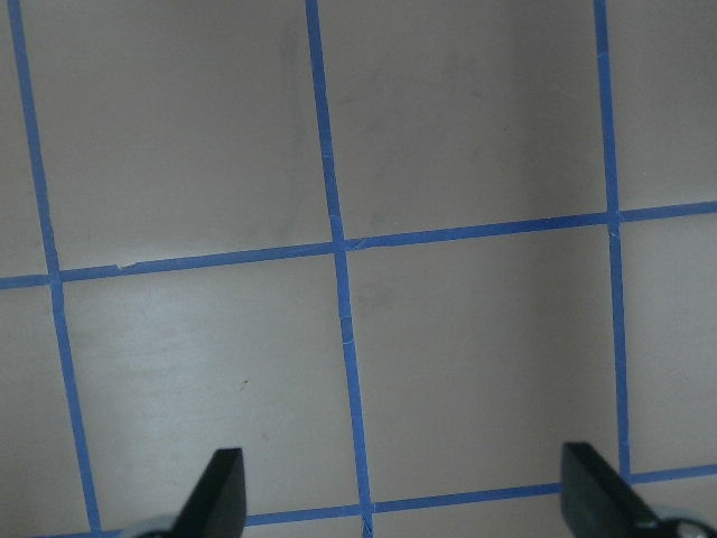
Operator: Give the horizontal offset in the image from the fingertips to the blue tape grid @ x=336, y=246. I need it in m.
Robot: left 0.034 m
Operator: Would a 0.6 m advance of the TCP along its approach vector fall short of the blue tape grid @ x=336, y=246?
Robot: nope
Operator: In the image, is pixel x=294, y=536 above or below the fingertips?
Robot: below
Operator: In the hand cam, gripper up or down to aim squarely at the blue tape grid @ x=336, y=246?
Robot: up
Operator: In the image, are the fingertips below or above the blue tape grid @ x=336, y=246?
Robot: below
